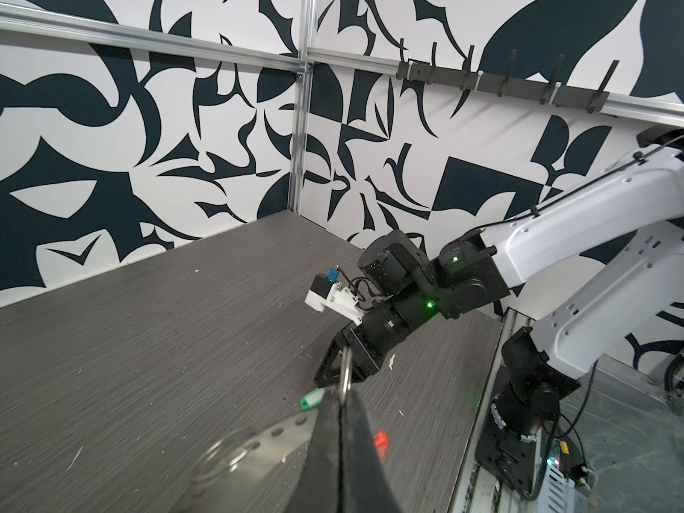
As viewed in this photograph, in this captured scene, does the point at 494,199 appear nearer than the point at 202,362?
No

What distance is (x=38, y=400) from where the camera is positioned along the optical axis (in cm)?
38.4

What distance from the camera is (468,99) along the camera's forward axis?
2.069 feet

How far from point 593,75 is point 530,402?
1.761ft

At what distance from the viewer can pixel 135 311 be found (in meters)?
0.53

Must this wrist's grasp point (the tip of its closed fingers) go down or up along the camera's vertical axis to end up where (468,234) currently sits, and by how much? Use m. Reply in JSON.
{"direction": "up", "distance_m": 0.075}

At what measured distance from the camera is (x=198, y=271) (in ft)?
2.13

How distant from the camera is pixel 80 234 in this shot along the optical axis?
22.23 inches

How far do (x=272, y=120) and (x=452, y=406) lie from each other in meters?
0.80

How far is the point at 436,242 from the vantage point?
30.81 inches

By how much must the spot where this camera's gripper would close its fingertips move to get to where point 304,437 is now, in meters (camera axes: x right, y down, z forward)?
(-0.050, 0.187, 0.310)

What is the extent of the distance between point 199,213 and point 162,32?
37.3cm

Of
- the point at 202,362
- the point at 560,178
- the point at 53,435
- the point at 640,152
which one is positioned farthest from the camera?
the point at 560,178

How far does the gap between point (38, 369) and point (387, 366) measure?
0.53 meters

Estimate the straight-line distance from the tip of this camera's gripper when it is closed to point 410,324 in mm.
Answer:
302

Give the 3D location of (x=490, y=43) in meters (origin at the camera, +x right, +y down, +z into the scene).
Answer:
(0.303, -0.409, 0.574)

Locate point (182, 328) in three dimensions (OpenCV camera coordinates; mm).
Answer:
(-286, 120, 515)

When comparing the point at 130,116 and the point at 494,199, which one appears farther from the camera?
the point at 494,199

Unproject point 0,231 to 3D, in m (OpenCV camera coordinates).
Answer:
(-0.574, -0.039, 0.475)

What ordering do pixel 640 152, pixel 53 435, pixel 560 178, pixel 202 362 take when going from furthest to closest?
pixel 560 178 > pixel 202 362 > pixel 53 435 > pixel 640 152

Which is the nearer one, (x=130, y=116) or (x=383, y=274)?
(x=383, y=274)

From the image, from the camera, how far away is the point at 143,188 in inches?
24.65

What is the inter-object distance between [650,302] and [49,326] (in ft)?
2.76

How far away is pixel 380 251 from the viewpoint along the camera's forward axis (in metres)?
0.35

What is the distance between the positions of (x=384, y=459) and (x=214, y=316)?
0.37 m

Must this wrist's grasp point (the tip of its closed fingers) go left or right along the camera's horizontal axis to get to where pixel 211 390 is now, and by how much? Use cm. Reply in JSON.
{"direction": "left", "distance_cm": 19.3}

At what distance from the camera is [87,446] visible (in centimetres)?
35.2
